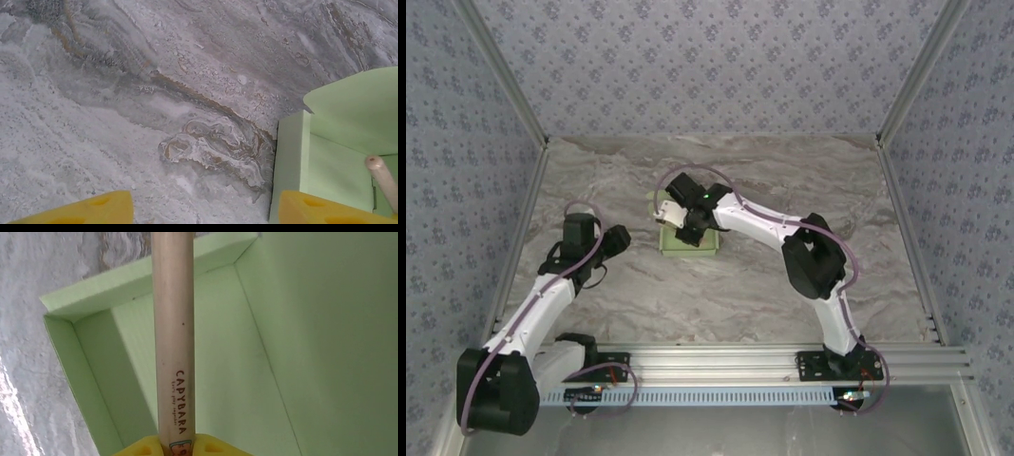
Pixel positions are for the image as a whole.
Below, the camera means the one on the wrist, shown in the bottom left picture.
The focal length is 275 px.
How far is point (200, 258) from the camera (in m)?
0.127
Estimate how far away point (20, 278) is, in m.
0.150
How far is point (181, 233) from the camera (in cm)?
6.6
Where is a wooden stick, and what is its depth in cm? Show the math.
Position in the image: (172, 304)
Edges: (154, 344), (193, 344)
Apparent span = 193 − 154 = 39 px
Actual span ≈ 1.1 cm
Distance = focal length × actual span ÷ apparent span = 275 × 1.1 ÷ 39 = 7.8 cm
